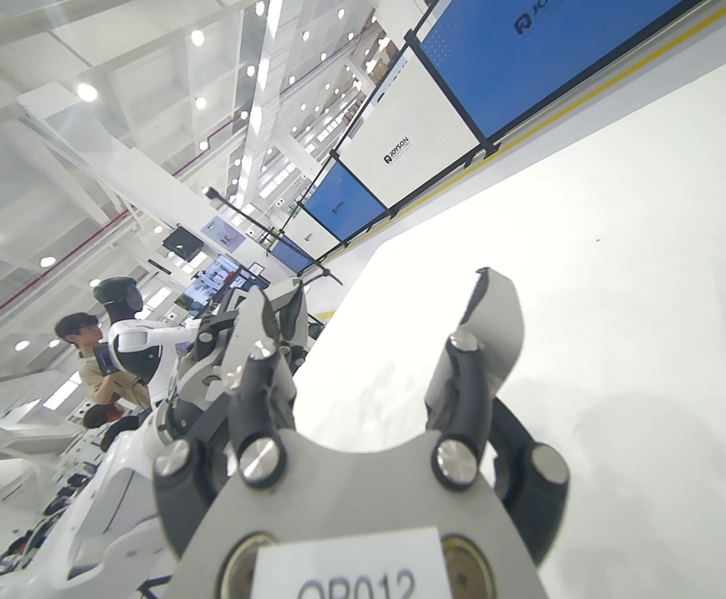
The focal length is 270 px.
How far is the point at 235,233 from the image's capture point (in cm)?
507.0

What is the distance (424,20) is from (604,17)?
1093 millimetres

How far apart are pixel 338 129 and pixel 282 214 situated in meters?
2.46

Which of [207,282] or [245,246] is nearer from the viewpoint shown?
[207,282]

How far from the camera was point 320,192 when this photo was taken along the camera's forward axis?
3.65m

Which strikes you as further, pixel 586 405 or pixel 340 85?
pixel 340 85

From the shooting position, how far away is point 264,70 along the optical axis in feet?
17.33

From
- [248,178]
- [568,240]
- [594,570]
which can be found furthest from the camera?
[248,178]

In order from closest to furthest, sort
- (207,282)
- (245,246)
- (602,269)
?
(602,269), (207,282), (245,246)

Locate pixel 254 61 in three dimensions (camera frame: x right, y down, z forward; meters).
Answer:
(-2.462, -4.853, 5.410)

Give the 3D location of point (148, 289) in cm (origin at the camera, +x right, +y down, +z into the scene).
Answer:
(-456.5, 5.1, 518.4)

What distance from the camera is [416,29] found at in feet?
6.22

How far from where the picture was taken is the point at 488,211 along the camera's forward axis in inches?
16.90

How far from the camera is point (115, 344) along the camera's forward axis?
1.32 m

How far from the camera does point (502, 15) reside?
163.9cm

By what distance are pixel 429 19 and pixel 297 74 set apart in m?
5.60

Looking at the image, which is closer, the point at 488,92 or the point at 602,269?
the point at 602,269

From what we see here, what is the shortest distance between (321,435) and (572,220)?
42.7 cm

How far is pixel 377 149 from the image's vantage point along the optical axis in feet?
9.04

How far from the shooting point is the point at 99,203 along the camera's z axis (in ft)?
15.60

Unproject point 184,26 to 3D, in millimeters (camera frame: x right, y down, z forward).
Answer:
(-2972, -4180, 3996)

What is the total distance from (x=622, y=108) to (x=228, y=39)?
658.2 centimetres

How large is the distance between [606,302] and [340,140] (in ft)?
10.74
